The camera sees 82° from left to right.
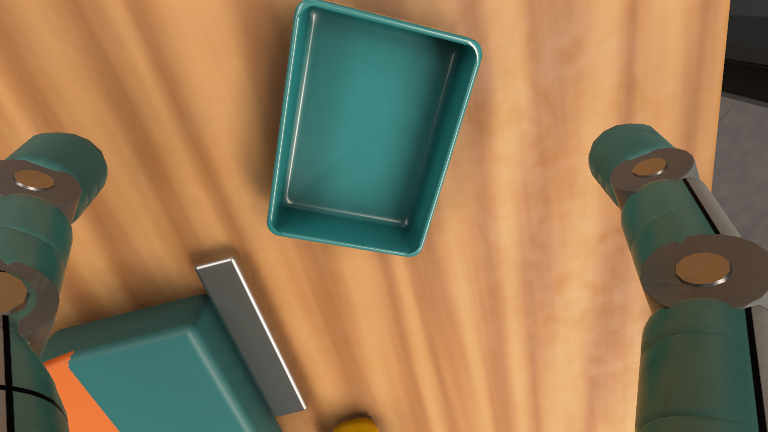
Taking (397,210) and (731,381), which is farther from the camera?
(397,210)

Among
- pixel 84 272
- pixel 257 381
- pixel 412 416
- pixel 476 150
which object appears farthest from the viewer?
pixel 412 416

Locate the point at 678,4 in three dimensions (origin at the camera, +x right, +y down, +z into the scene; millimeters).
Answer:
(197, -142, 295)

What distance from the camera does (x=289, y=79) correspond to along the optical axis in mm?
256

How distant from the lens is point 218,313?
36.4 centimetres

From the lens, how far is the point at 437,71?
11.79 inches

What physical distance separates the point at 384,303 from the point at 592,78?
0.791 feet

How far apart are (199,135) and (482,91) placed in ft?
0.665

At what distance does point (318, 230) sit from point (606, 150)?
229 mm

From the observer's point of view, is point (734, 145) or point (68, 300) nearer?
point (68, 300)

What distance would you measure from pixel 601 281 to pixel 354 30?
0.982 ft

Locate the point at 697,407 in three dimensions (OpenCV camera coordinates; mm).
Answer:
(38, 23, 53)

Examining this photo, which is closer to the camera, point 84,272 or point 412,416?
point 84,272

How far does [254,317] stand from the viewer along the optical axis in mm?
367

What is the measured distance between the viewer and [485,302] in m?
0.396

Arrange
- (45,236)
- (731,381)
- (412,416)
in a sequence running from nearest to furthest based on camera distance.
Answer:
(731,381)
(45,236)
(412,416)

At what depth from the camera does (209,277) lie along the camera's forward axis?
0.346 m

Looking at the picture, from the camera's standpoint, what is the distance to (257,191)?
1.093ft

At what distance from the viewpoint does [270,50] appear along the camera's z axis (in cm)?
29.0

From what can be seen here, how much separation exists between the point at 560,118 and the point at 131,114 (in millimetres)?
304

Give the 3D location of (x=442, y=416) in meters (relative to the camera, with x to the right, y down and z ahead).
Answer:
(0.061, 0.209, 0.458)

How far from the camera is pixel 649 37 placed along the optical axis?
30.3 cm

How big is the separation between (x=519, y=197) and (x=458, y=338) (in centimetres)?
14.8
